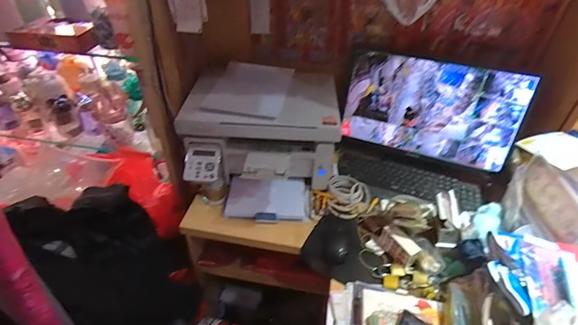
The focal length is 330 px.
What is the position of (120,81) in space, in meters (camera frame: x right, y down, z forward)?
(-0.538, -0.258, 1.060)

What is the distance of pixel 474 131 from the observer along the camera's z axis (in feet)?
3.08

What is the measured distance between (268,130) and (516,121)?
66.9cm

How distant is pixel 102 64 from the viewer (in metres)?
1.10

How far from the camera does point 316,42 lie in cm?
103.2

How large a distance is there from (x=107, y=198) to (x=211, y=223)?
1.095ft

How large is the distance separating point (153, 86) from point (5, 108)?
0.54 meters

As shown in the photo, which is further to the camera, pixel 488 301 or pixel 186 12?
pixel 186 12

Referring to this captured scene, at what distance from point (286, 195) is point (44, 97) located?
847 millimetres

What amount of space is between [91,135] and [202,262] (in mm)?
588

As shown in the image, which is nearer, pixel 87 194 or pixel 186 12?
pixel 186 12

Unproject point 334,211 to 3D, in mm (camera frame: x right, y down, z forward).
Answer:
(122, 133, 897)

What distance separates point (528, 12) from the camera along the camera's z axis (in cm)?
91.5

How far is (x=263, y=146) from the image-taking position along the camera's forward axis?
0.87 meters

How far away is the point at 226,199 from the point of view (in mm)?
899

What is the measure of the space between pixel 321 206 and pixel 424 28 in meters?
0.60

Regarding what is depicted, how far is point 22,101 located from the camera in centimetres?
105.7

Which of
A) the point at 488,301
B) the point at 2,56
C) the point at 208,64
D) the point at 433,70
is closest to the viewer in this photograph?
the point at 488,301

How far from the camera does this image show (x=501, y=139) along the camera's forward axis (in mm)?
926

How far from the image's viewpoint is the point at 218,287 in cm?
124.8

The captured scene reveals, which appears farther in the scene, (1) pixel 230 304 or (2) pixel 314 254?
(1) pixel 230 304

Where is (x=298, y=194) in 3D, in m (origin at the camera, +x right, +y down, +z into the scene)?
(0.026, 0.090, 0.928)

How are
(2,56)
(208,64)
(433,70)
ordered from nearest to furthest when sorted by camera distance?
(433,70) < (208,64) < (2,56)
